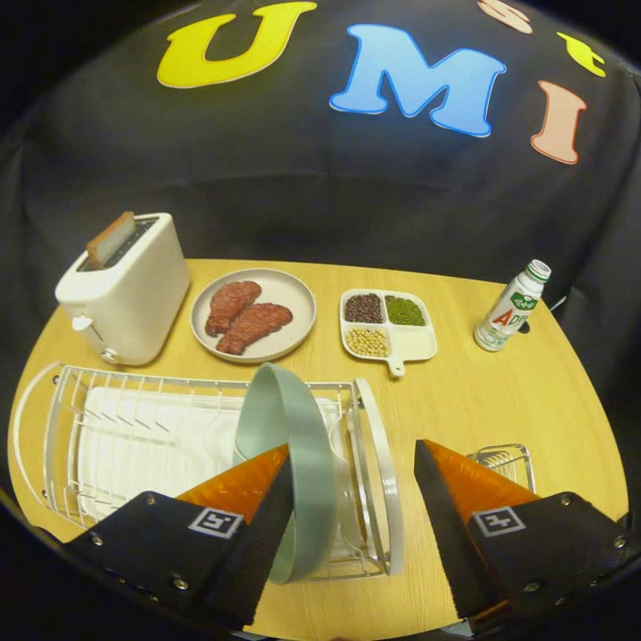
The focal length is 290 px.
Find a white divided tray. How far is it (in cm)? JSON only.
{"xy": [414, 343], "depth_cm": 44.9}
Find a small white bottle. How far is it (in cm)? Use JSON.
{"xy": [512, 307], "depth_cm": 40.0}
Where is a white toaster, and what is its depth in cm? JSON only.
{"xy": [129, 289], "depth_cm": 27.4}
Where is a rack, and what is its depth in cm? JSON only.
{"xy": [141, 445], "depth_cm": 26.3}
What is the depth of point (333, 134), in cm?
41.6
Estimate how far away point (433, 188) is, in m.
0.533
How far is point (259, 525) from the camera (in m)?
0.071
